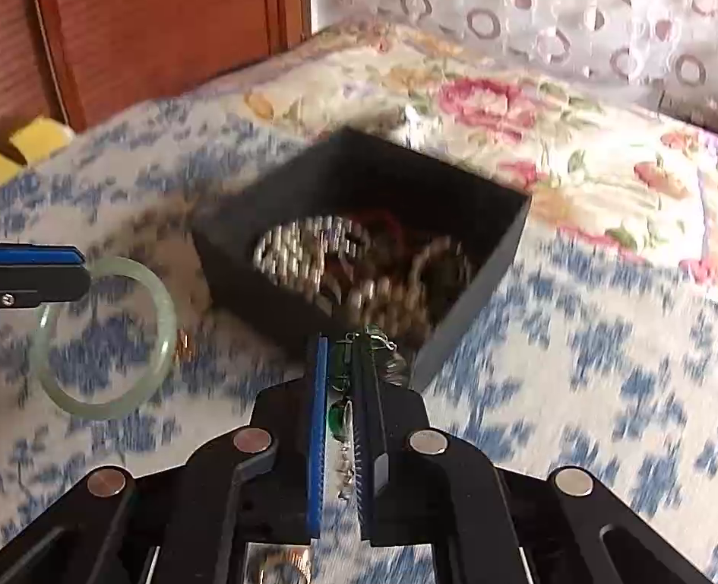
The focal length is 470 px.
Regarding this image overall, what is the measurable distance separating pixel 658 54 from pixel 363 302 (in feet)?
6.474

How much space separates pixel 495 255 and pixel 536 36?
193.8 centimetres

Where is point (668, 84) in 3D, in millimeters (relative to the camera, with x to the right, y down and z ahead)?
(1310, -810, 1492)

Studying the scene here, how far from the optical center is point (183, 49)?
98.1 cm

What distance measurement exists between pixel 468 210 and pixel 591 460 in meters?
0.150

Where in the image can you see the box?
(486, 284)

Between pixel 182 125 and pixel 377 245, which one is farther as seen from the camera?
pixel 182 125

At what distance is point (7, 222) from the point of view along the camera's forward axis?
0.301m

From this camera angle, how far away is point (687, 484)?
0.176 m

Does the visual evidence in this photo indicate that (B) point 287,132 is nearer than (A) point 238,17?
Yes

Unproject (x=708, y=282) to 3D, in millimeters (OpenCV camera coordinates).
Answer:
(601, 5, 642)

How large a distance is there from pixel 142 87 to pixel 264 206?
0.917 m

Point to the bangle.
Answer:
[106, 406]

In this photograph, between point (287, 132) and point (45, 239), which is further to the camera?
point (287, 132)

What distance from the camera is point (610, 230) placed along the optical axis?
0.723m

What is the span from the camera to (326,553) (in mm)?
169

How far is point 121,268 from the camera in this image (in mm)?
180

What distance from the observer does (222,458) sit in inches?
2.97

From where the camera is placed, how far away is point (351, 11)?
2001mm
